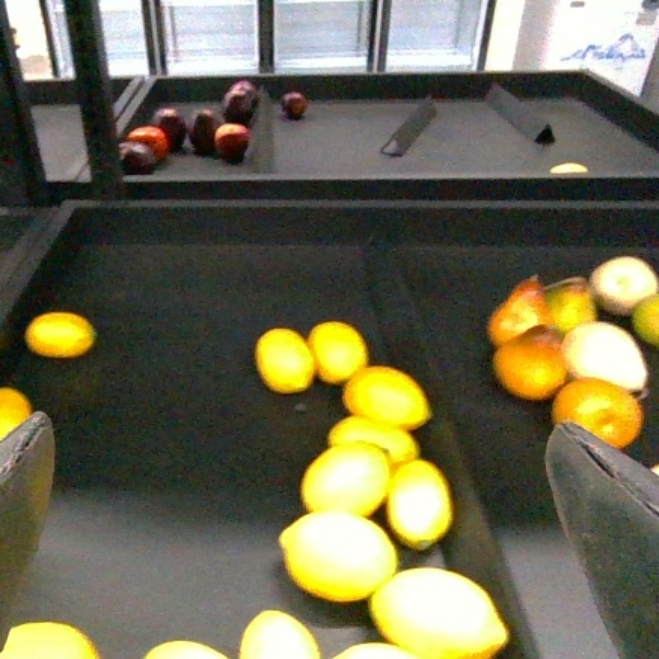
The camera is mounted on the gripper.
Input: In the wrist camera image, what side-to-side and up-down translation aligns the tool tip with the lemons at column 340, row 554 (cm)? Return JSON. Count right and up as positive.
Output: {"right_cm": 6.0, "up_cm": -32.9}
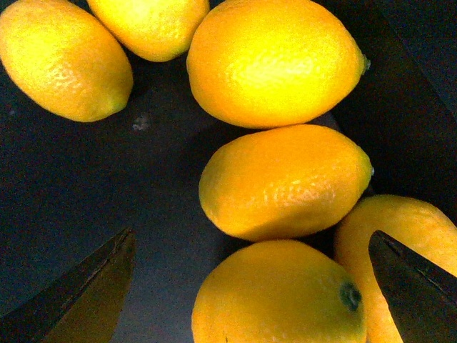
Input: In the wrist camera image, what side-to-side and up-down translation aligns the tool tip with the lemon at column 274, row 297 (cm)? Return JSON. Count right and up as positive.
Output: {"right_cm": 0.8, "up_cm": -1.5}
